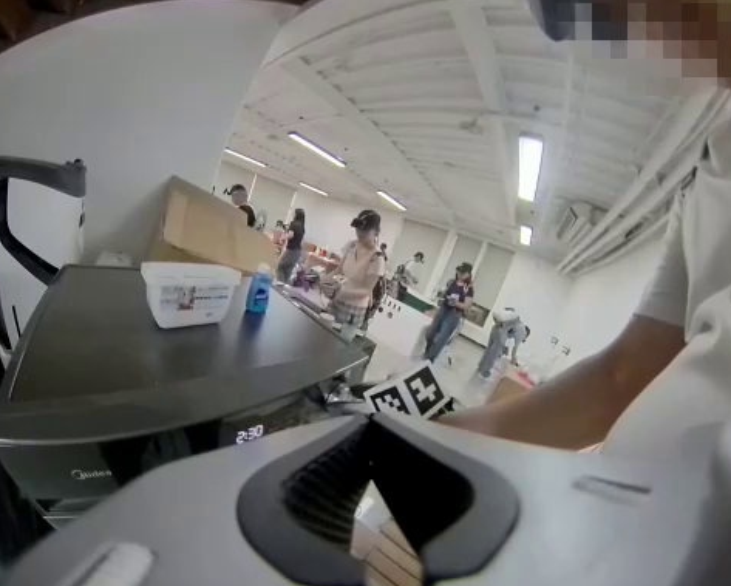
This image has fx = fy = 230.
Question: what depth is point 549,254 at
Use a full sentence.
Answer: Looking through the camera, point 549,254 is about 3.88 metres away.

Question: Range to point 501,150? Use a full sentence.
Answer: In this image, the depth of point 501,150 is roughly 1.86 metres.

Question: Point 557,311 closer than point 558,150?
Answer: no

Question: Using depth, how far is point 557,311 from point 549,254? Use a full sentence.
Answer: Point 549,254 lies at a distance from point 557,311 of about 1.13 metres.

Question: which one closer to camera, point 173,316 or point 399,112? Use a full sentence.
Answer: Between point 399,112 and point 173,316, the nearer to the camera turns out to be point 173,316.

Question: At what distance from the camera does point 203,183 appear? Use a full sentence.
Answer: In camera coordinates, point 203,183 has a depth of 1.25 metres.

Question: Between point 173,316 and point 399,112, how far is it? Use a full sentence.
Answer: Measured in 3D, the distance from point 399,112 to point 173,316 is 2.91 metres.

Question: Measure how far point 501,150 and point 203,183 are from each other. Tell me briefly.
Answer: Straight-line distance, point 501,150 to point 203,183: 2.50 metres.

